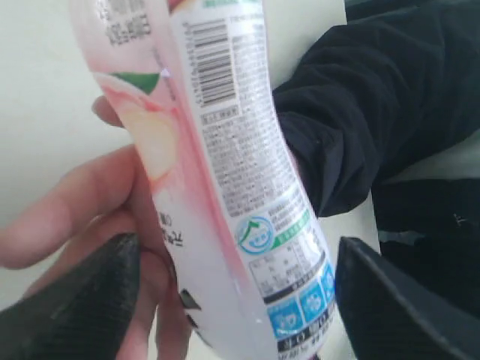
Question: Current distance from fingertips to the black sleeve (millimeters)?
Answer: 309 mm

